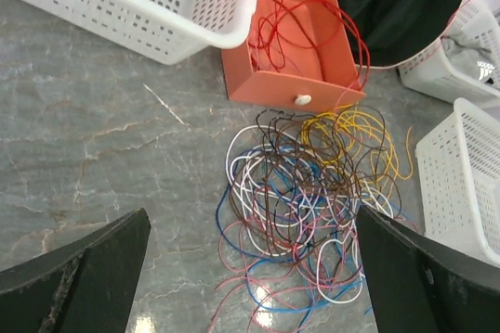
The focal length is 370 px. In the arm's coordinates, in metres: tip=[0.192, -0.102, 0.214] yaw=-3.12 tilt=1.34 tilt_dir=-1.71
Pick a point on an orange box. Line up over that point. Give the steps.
Orange box: pixel (297, 81)
Going straight down, the gripper lands at: (117, 275)
Offset right in the image ~ 0.155 m
Offset up in the image ~ 0.224 m
Image right, in the arm's axes = (cos(yaw), sin(yaw)) = (cos(-3.12), sin(-3.12)) = (-1.000, -0.022)
Image up, in the arm's axes = (-sin(yaw), cos(yaw)) = (0.022, -1.000)
Move = offset right * image right + offset up * image up = 0.155 * (-1.000, -0.022) + 0.224 * (0.022, -1.000) = (-0.150, -0.227) m
Target = tip + move = (0.192, -0.102) + (-0.150, -0.227) = (0.042, -0.329) m
Length of the move = sqrt((-0.150)**2 + (-0.227)**2) = 0.272 m
Lined up already (within 0.02 m)? 0.272 >= 0.02, so no
